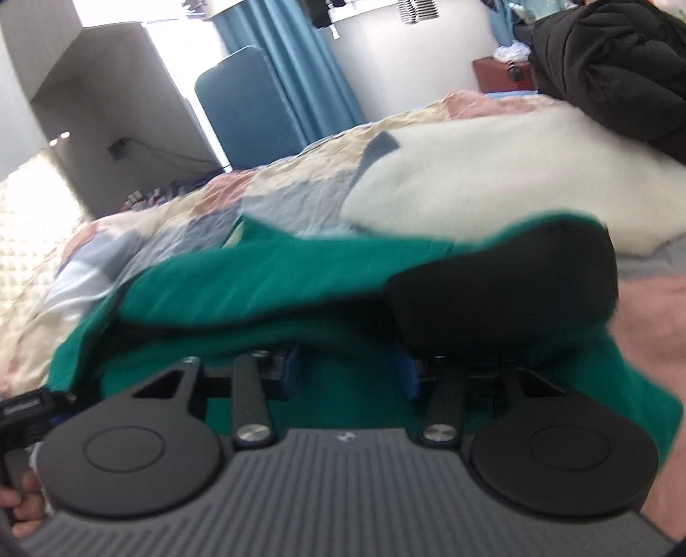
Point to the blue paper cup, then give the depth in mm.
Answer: I can't tell, because I don't see any blue paper cup.
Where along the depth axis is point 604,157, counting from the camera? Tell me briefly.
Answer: Point 604,157 lies at roughly 223 mm from the camera.
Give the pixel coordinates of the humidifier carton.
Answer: The camera can't see the humidifier carton from here.
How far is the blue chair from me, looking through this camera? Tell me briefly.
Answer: The distance from the camera to the blue chair is 1160 mm.
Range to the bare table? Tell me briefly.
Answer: I'd need a view that shows the bare table, and this one doesn't.
